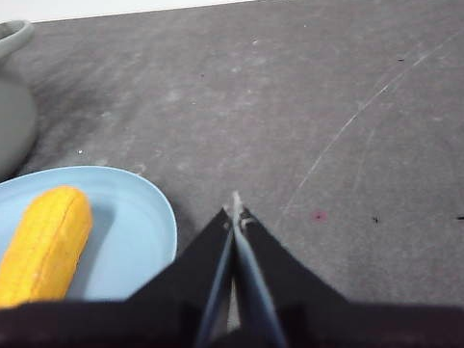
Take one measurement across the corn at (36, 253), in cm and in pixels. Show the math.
Real size ~ 4.1 cm
Edge pixels: (10, 243), (74, 269)
Size in the image = sqrt((74 - 10)**2 + (269 - 243)**2) = 69 px
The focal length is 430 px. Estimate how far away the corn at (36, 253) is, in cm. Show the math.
Depth = focal length * real size / size in the image = 430 * 4.1 / 69 = 25.6 cm
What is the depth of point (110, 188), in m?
0.335
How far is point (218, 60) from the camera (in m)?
0.550
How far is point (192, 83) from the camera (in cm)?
50.3
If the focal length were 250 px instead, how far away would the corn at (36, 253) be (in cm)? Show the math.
Depth = focal length * real size / size in the image = 250 * 4.1 / 69 = 14.9 cm
